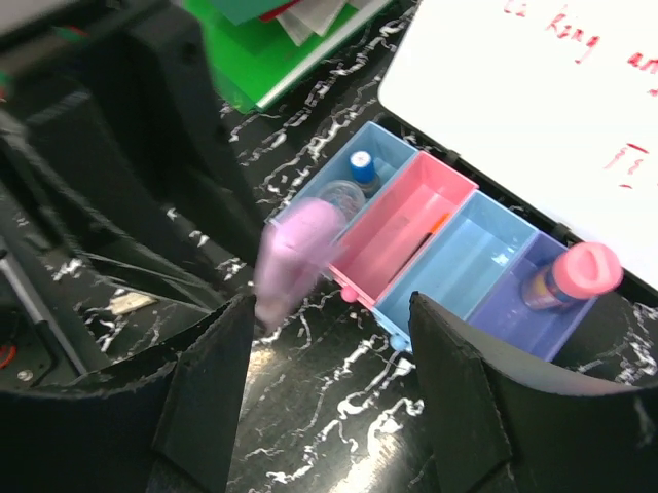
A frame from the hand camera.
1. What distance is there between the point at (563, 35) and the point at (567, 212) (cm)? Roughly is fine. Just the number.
18
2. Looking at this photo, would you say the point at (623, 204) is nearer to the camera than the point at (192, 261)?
no
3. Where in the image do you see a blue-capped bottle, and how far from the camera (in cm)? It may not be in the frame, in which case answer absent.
(361, 166), 45cm
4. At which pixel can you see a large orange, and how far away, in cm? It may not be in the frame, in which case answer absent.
absent
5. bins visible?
yes
